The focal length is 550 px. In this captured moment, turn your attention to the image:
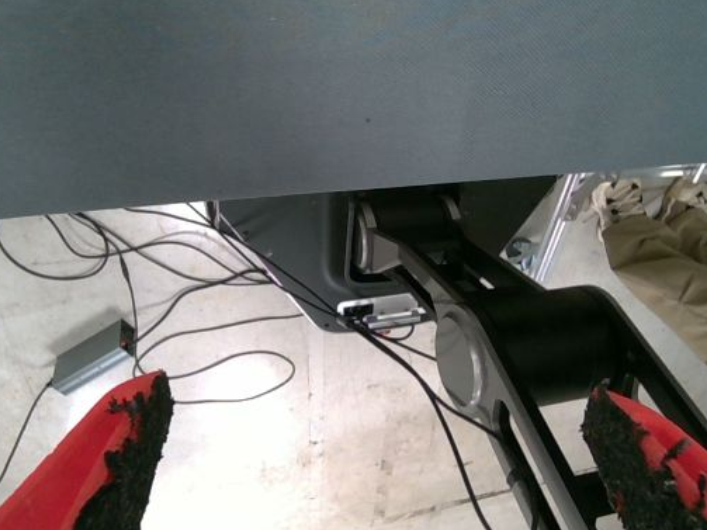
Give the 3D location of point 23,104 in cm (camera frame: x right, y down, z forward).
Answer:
(-10.9, -5.3, 17.6)

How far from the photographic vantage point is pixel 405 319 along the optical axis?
1.103m

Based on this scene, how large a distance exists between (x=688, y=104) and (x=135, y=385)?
0.268 m

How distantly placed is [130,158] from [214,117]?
3.4 centimetres

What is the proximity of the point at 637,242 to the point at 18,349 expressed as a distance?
155.8cm

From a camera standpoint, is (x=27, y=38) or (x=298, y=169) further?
(x=298, y=169)

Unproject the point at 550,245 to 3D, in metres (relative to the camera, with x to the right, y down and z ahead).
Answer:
(0.508, -0.051, 1.447)

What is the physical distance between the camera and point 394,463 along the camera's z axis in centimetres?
205.9

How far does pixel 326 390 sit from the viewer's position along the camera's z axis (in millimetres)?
1691

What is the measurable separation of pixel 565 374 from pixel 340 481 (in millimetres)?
1667

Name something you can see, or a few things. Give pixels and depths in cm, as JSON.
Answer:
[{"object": "small grey box", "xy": [90, 356], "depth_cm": 130.1}]

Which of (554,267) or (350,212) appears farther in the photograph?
(554,267)

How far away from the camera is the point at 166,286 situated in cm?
131.0

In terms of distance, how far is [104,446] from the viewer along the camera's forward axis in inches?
2.84

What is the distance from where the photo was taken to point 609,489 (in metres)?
0.092

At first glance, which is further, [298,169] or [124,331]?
[124,331]

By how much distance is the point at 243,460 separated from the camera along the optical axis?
5.931 ft

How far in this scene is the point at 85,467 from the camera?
0.068 meters
